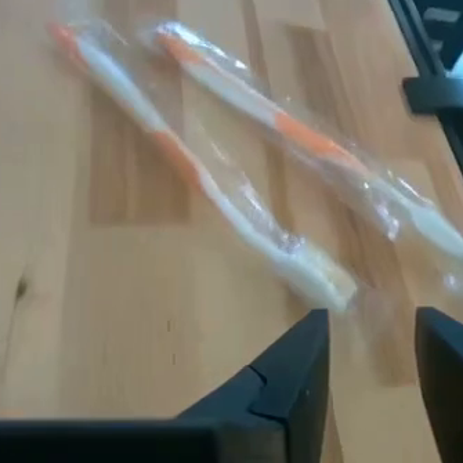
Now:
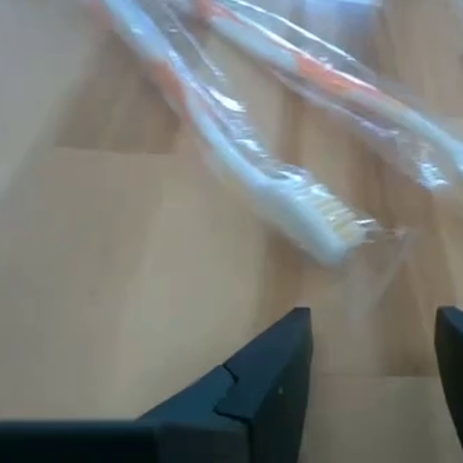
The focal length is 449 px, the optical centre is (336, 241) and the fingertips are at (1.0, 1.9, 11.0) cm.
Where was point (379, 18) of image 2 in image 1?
[326, 45]
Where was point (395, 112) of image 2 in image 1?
[365, 175]
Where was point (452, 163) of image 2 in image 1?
[410, 220]
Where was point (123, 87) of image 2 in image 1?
[123, 148]
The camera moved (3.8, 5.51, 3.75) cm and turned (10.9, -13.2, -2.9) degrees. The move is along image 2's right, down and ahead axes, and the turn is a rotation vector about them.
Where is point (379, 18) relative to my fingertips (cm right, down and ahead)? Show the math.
In image 1: (326, 45)
Lens distortion: small
Without the rotation = (326, 45) rotated by (-10.9, 13.2, 2.9) degrees = (436, 139)
Disparity in y = 139 - 18 = 121 px
Pixels from centre = 139 - 241 = -102 px
Depth = (focal length × move down - pixels from centre × move ahead) / disparity = (449 × 5.51 - (-102) × 3.75) / 121 = (2473.99 - (-382.5)) / 121 = 2856.49 / 121 = 23.6 cm
Right of the camera = (x - centre x) × depth / focal length = (379 - 336) × 23.6 / 449 = 2.3 cm
Down from the camera = (y - centre y) × depth / focal length = (18 - 241) × 23.6 / 449 = -11.7 cm
Offset = (right, down, depth) - fingertips = (2.3, -11.7, 23.6) - (1.0, 1.9, 11.0) = (1.3, -13.6, 12.6) cm
Between the fingers? no
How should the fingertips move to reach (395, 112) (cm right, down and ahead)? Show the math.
In image 1: (365, 175)
Lens distortion: small
Without the rotation = (365, 175) rotated by (-10.9, 13.2, 2.9) degrees = (473, 265)
Disparity in y = 265 - 112 = 153 px
Pixels from centre = 265 - 241 = 24 px
Depth = (focal length × move down - pixels from centre × move ahead) / disparity = (449 × 5.51 - 24 × 3.75) / 153 = (2473.99 - 90) / 153 = 2383.99 / 153 = 15.6 cm
Right of the camera = (x - centre x) × depth / focal length = (395 - 336) × 15.6 / 449 = 2.0 cm
Down from the camera = (y - centre y) × depth / focal length = (112 - 241) × 15.6 / 449 = -4.5 cm
Offset = (right, down, depth) - fingertips = (2.0, -4.5, 15.6) - (1.0, 1.9, 11.0) = (1.0, -6.4, 4.6) cm
Between the fingers? no
